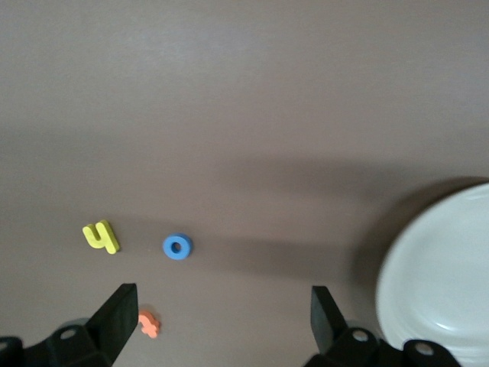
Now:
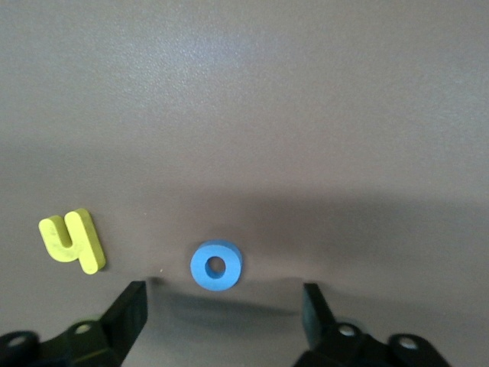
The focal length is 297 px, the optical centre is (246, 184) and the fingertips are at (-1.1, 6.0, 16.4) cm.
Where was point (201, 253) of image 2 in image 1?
[168, 241]
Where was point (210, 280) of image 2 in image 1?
[174, 254]
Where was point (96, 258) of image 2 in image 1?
[114, 246]
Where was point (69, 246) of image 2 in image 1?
[99, 240]
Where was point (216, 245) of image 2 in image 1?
[175, 236]
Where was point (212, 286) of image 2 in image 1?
[176, 257]
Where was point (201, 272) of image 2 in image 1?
[169, 251]
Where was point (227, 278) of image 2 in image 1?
[183, 253]
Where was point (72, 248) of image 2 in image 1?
[101, 241]
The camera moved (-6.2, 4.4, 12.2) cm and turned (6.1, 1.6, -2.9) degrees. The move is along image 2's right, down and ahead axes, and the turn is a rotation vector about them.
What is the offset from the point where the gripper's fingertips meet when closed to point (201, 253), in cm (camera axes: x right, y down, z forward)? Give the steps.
In image 1: (168, 241)
Lens distortion: small
With the camera's turn undone = (168, 241) rotated by (-6.1, -1.6, 2.9) degrees = (153, 271)
Shift in x = 153 - 201 = -48 px
Pixels from centre = 153 - 246 = -93 px
Depth = (focal length × move right - pixels from centre × move ahead) / shift = (297 × (-6.2) - (-93) × 12.2) / (-48) = (-1841.4 - (-1134.6)) / (-48) = -706.8 / (-48) = 14.7 cm
Right of the camera = (x - centre x) × depth / focal length = (201 - 246) × 14.7 / 297 = -2.2 cm
Down from the camera = (y - centre y) × depth / focal length = (253 - 184) × 14.7 / 297 = 3.4 cm
From the fingertips = (right, down, depth) - fingertips = (-2.2, 3.4, 14.7) - (-1.1, 6.0, 16.4) = (-1.1, -2.6, -1.7) cm
Would the fingertips close on that exact spot? no
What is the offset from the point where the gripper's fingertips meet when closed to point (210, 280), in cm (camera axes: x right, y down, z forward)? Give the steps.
In image 1: (174, 254)
Lens distortion: small
With the camera's turn undone = (174, 254) rotated by (-6.1, -1.6, 2.9) degrees = (158, 285)
Shift in x = 158 - 210 = -52 px
Pixels from centre = 158 - 246 = -88 px
Depth = (focal length × move right - pixels from centre × move ahead) / shift = (297 × (-6.2) - (-88) × 12.2) / (-52) = (-1841.4 - (-1073.6)) / (-52) = -767.8 / (-52) = 14.8 cm
Right of the camera = (x - centre x) × depth / focal length = (210 - 246) × 14.8 / 297 = -1.8 cm
Down from the camera = (y - centre y) × depth / focal length = (280 - 184) × 14.8 / 297 = 4.8 cm
From the fingertips = (right, down, depth) - fingertips = (-1.8, 4.8, 14.8) - (-1.1, 6.0, 16.4) = (-0.7, -1.2, -1.6) cm
Would the fingertips close on that exact spot? maybe
